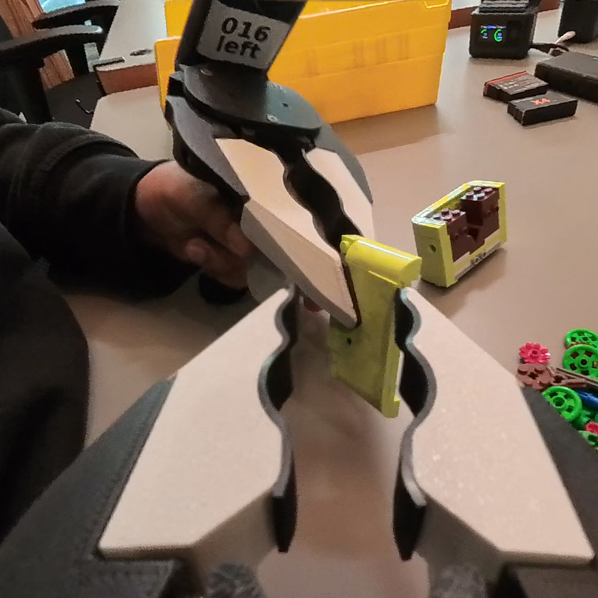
What is the depth value of the yellow bin at [370, 55]?
45.2cm
Which one is closer up, the black office chair at [45, 49] or the spot at [577, 228]?
the spot at [577, 228]
State how much farther from the camera the spot at [238, 161] is than the spot at [190, 535].
13.5cm
distance from camera to the spot at [230, 506]?
6.8cm
What distance separates the black office chair at [45, 49] from the spot at [230, 506]?
105.3cm
Estimate how far the yellow bin at [370, 55] lies from the spot at [573, 3] in the physical scene.
34.1cm
Depth-wise, how much farther is the spot at [573, 3] than the spot at [417, 348]?
47.1cm
